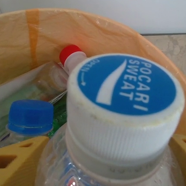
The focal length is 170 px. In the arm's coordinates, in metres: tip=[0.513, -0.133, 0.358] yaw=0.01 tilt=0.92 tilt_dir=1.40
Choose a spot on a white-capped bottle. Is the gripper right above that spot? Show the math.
White-capped bottle: at (124, 94)
Spot straight below the gripper: (106, 142)
Error right in the picture ≈ -0.003 m
Error up in the picture ≈ 0.012 m
Picture right, in the arm's axes = (cos(yaw), sin(yaw)) = (cos(0.01), sin(0.01)) = (1.000, 0.010)
Picture up, in the arm's axes = (-sin(yaw), cos(yaw)) = (-0.010, 1.000)
Move = error right × picture right + error up × picture up = -0.003 × (1.000, 0.010) + 0.012 × (-0.010, 1.000) = (-0.003, 0.012) m
Goal = tip + move = (0.513, -0.133) + (-0.003, 0.012) = (0.510, -0.121) m
Length of the move = √((-0.003)² + 0.012²) = 0.012 m
Lined up (within 0.02 m)? 0.012 < 0.02, so yes
